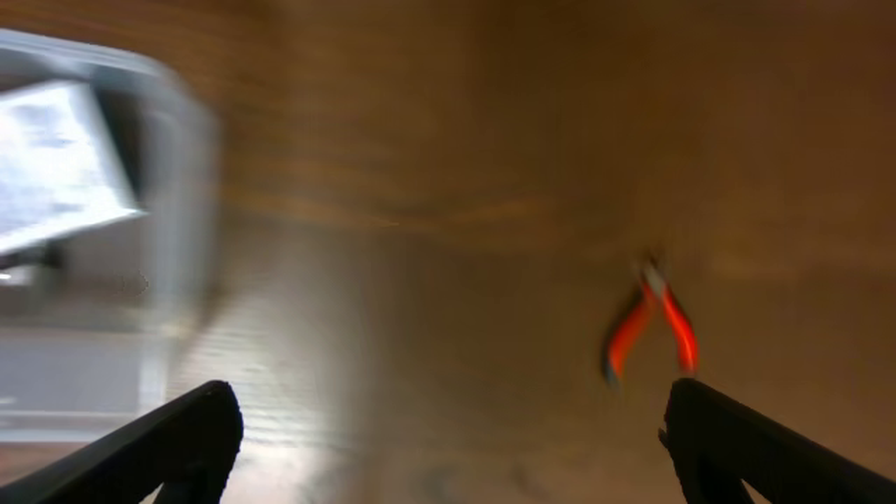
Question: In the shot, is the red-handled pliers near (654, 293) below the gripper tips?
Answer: No

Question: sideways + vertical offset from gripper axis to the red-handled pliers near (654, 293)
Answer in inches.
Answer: 6.6 in right / 4.4 in down

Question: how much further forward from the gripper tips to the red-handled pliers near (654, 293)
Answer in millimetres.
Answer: 247 mm

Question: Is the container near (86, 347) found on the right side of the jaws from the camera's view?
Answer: No

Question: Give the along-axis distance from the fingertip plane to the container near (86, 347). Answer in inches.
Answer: 6.9 in

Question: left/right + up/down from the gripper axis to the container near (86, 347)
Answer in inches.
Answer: 9.6 in left / 4.5 in down

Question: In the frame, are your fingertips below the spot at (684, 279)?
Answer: Yes

